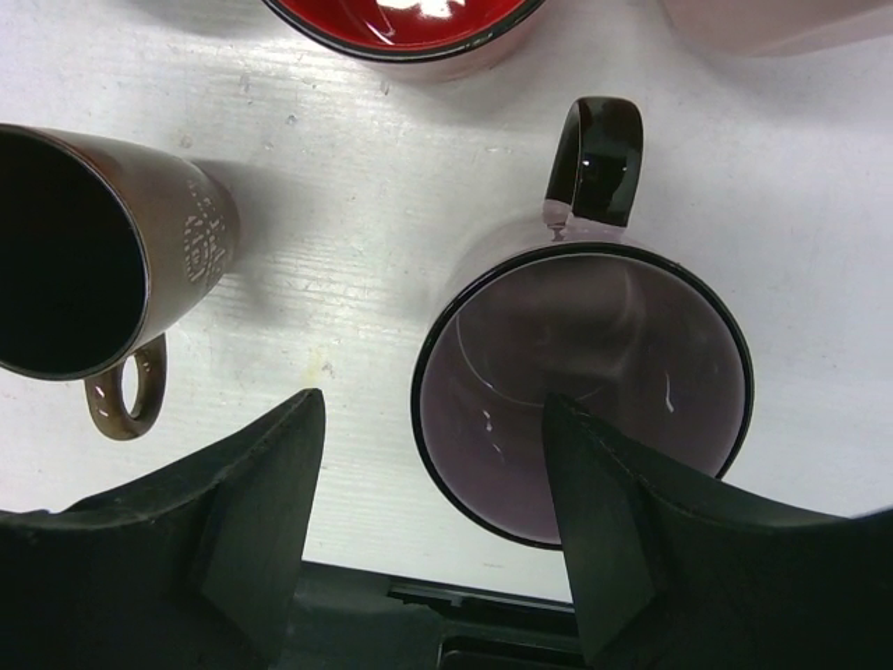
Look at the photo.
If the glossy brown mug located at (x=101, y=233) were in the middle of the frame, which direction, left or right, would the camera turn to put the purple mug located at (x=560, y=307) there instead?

Right.

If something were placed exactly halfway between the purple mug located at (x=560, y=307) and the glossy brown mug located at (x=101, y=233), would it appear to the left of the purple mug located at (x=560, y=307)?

Yes.

